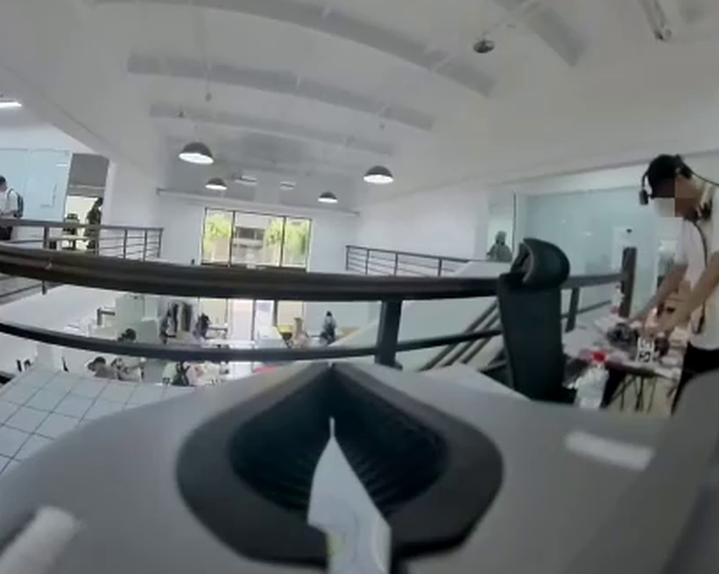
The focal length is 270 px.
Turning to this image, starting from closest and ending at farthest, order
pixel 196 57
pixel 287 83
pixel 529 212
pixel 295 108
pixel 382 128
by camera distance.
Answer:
1. pixel 196 57
2. pixel 287 83
3. pixel 295 108
4. pixel 382 128
5. pixel 529 212

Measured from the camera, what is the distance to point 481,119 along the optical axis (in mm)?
3635

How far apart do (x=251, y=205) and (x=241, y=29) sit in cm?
375.5

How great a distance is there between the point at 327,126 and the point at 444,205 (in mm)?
2688

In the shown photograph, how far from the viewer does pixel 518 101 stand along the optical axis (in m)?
3.065

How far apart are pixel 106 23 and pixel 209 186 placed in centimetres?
355.9

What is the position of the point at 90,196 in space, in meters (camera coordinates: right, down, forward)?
(-4.767, -1.383, 3.157)

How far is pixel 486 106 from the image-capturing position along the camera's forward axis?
3514 millimetres

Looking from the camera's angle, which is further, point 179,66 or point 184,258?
point 184,258

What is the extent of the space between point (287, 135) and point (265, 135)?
50.5 centimetres

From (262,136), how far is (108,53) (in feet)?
10.246

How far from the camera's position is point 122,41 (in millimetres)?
1703

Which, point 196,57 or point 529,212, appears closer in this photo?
point 196,57

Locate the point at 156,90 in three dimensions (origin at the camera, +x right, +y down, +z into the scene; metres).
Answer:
(-3.293, -3.095, 2.811)

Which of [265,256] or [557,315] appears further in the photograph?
[265,256]

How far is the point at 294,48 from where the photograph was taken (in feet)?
8.133

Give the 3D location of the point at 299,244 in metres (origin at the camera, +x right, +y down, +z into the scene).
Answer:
(-1.367, -0.952, 5.928)

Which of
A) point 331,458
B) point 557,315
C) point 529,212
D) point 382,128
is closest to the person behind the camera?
point 331,458

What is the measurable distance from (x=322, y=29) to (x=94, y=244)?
4.920m

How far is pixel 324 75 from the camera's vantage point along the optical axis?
3060 millimetres

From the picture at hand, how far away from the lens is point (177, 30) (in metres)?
1.823

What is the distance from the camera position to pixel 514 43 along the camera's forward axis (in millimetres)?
2145

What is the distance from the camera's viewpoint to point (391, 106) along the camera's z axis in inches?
152.89
